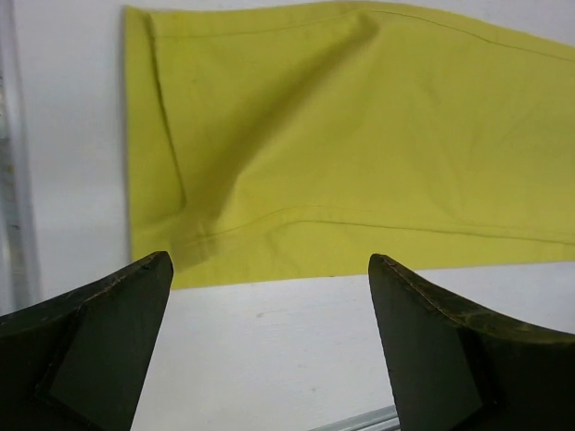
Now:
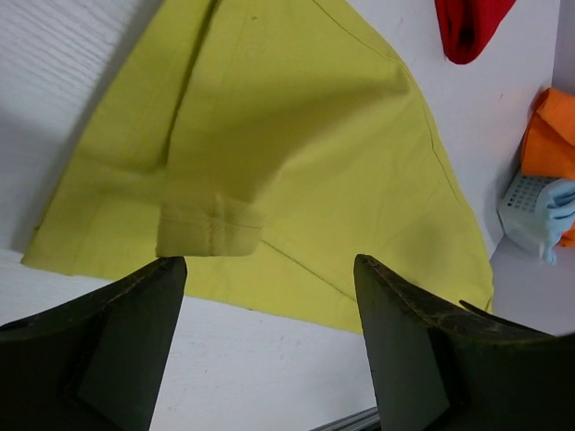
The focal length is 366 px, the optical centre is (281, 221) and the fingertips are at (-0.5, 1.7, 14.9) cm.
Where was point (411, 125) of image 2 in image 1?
[420, 46]
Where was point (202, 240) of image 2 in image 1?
[196, 254]
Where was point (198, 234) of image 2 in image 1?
[193, 252]
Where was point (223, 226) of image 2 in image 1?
[206, 239]
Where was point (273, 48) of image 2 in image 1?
[222, 87]
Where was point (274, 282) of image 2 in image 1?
[343, 248]
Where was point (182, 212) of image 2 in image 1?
[181, 242]
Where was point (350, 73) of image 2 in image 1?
[307, 55]
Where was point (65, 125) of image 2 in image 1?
[120, 213]
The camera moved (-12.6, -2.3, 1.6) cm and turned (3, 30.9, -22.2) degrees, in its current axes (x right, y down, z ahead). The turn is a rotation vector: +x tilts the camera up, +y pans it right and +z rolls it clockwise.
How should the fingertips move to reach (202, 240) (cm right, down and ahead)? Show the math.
In image 1: (196, 254)
Lens distortion: small
Without the rotation = (196, 254) rotated by (-3, -30.9, 22.2) degrees = (-81, 193)
Parallax in x = -81 - 202 = -283 px
Pixels from centre = -81 - 281 = -362 px
Depth = (focal length * move right - pixels from centre * move ahead) / parallax = (366 * (-12.6) - (-362) * 1.6) / (-283) = (-4611.6 - (-579.2)) / (-283) = -4032.4 / (-283) = 14.2 cm
Right of the camera = (x - centre x) * depth / focal length = (202 - 281) * 14.2 / 366 = -3.1 cm
Down from the camera = (y - centre y) * depth / focal length = (240 - 221) * 14.2 / 366 = 0.7 cm
Offset = (right, down, depth) - fingertips = (-3.1, 0.7, 14.2) - (-0.5, 1.7, 14.9) = (-2.6, -1.0, -0.7) cm
Between the fingers? maybe
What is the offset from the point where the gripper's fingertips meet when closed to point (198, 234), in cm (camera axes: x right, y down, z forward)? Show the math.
In image 1: (193, 252)
Lens distortion: small
Without the rotation = (193, 252) rotated by (-3, -30.9, 22.2) degrees = (-85, 189)
Parallax in x = -85 - 198 = -283 px
Pixels from centre = -85 - 281 = -366 px
Depth = (focal length * move right - pixels from centre * move ahead) / parallax = (366 * (-12.6) - (-366) * 1.6) / (-283) = (-4611.6 - (-585.6)) / (-283) = -4026 / (-283) = 14.2 cm
Right of the camera = (x - centre x) * depth / focal length = (198 - 281) * 14.2 / 366 = -3.2 cm
Down from the camera = (y - centre y) * depth / focal length = (234 - 221) * 14.2 / 366 = 0.5 cm
Offset = (right, down, depth) - fingertips = (-3.2, 0.5, 14.2) - (-0.5, 1.7, 14.9) = (-2.7, -1.2, -0.7) cm
Between the fingers? maybe
